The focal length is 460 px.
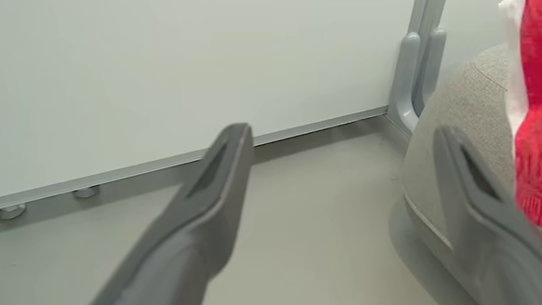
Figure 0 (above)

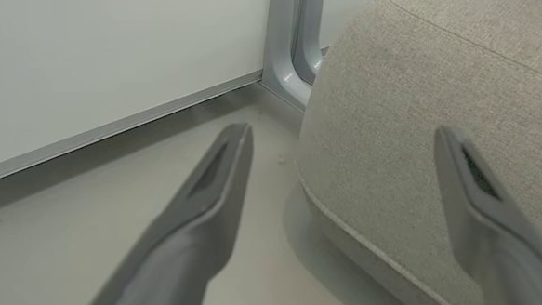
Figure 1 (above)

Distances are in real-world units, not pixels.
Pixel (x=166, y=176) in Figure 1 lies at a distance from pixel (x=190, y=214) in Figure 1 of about 566 mm.
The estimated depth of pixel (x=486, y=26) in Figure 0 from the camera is 885 mm.
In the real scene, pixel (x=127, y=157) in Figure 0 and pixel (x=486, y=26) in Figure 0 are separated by 737 mm, point to point.
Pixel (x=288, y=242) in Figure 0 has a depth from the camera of 719 mm.
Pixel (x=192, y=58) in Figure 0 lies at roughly 653 mm from the camera.
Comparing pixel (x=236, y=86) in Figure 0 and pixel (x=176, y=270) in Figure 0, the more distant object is pixel (x=236, y=86) in Figure 0.
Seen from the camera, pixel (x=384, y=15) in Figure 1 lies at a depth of 368 mm.
